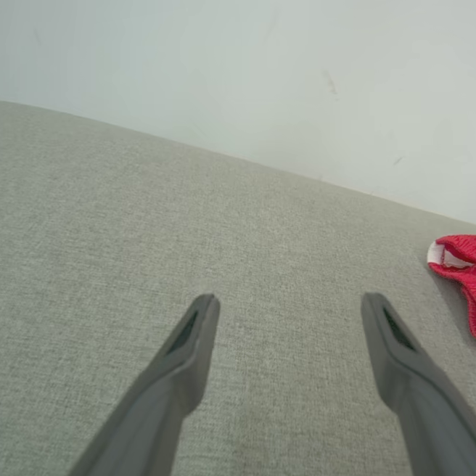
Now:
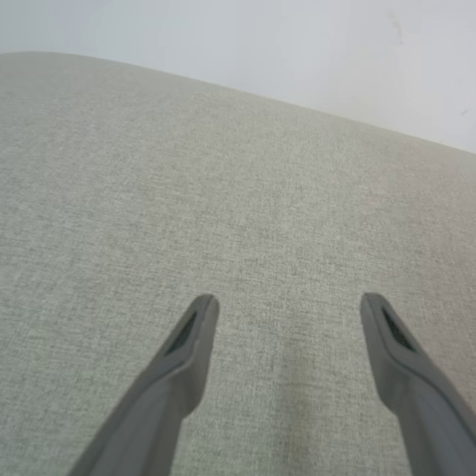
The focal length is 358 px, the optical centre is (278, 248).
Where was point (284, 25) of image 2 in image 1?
[233, 72]
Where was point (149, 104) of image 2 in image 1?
[89, 150]
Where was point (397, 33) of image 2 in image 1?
[338, 83]
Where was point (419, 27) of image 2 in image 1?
[357, 79]
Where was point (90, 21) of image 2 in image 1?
[40, 58]
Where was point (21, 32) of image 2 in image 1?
out of view
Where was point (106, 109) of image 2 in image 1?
[43, 154]
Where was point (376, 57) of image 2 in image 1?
[319, 105]
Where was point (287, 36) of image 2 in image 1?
[236, 82]
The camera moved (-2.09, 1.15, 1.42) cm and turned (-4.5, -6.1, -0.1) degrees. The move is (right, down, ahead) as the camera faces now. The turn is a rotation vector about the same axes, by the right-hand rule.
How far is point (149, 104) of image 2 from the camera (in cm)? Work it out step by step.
In image 1: (89, 150)
Lens distortion: small
Without the rotation = (89, 150) rotated by (4.5, 6.1, 0.1) degrees = (132, 124)
Shift in y = 124 - 104 = 20 px
Pixels from centre = 124 - 248 = -124 px
Depth = (focal length * move down - pixels from centre * move ahead) / shift = (358 * 1.15 - (-124) * 1.42) / 20 = (411.7 - (-176.08)) / 20 = 587.78 / 20 = 29.4 cm
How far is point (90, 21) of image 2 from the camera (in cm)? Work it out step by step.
In image 1: (40, 58)
Lens distortion: too large to triangulate
Estimated depth ~ 52.8 cm
